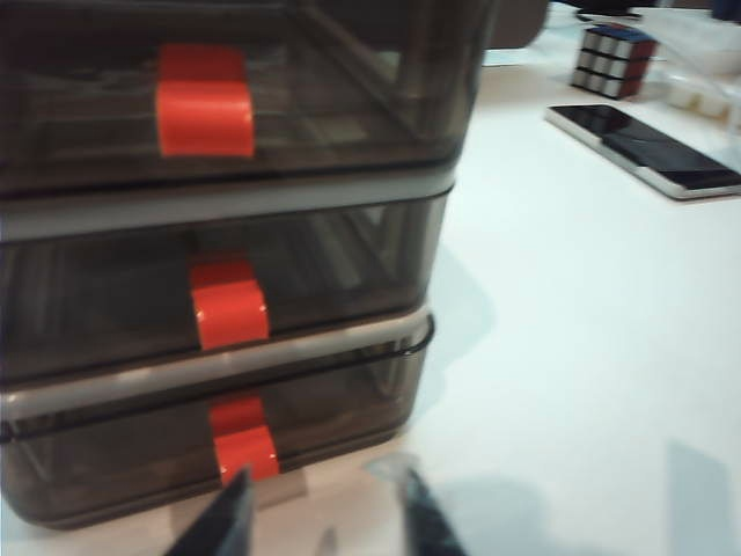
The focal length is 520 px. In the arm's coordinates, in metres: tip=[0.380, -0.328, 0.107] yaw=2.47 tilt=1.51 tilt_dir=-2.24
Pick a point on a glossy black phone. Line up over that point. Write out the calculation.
Glossy black phone: at (654, 156)
Where the gripper would land: below the image
Gap right in the image ≈ 0.227 m
Gap up in the image ≈ 0.352 m
Image right, in the arm's axes = (cos(yaw), sin(yaw)) = (cos(2.47), sin(2.47)) = (-0.783, 0.622)
Image up, in the arm's axes = (-sin(yaw), cos(yaw)) = (-0.622, -0.783)
Move = gap right × image right + gap up × image up = 0.227 × (-0.783, 0.622) + 0.352 × (-0.622, -0.783) = (-0.397, -0.134) m
Goal = tip + move = (0.380, -0.328) + (-0.397, -0.134) = (-0.017, -0.462) m
Length of the move = √((-0.397)² + (-0.134)²) = 0.419 m
Already lined up (within 0.02 m)? 0.419 ≥ 0.02, so no
